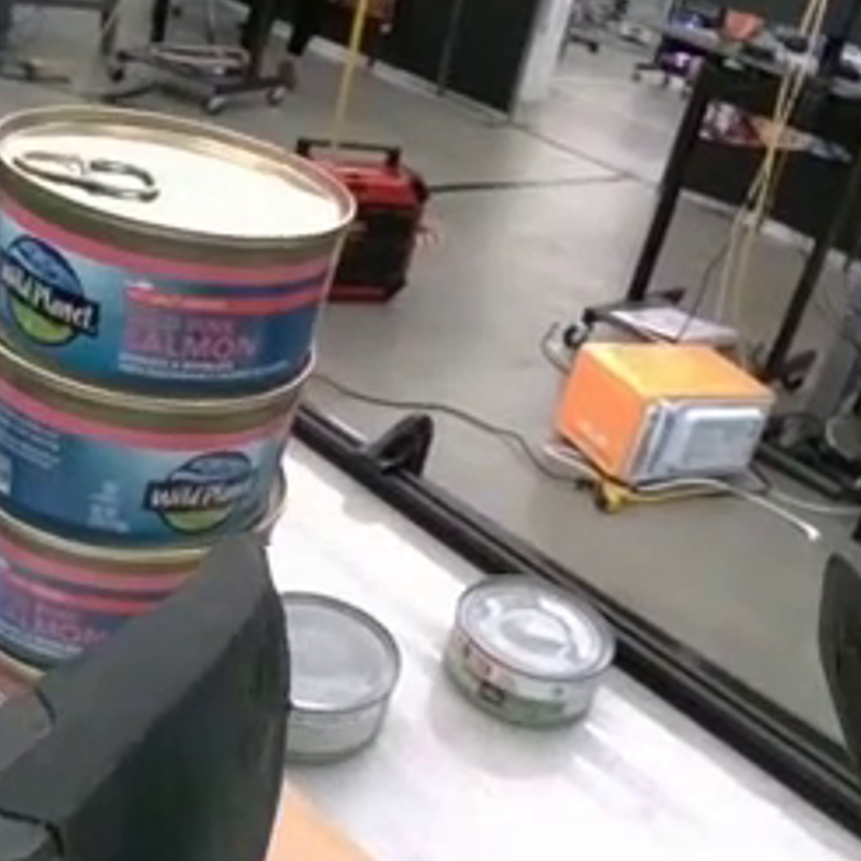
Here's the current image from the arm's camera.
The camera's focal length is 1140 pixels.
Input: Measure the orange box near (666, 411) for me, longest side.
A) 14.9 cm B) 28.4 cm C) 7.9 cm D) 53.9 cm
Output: D
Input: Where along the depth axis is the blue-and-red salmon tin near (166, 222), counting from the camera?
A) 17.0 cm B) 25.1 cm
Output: B
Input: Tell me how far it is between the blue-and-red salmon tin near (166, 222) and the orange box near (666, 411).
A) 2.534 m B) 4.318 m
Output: A
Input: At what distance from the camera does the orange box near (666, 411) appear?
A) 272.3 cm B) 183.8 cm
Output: A
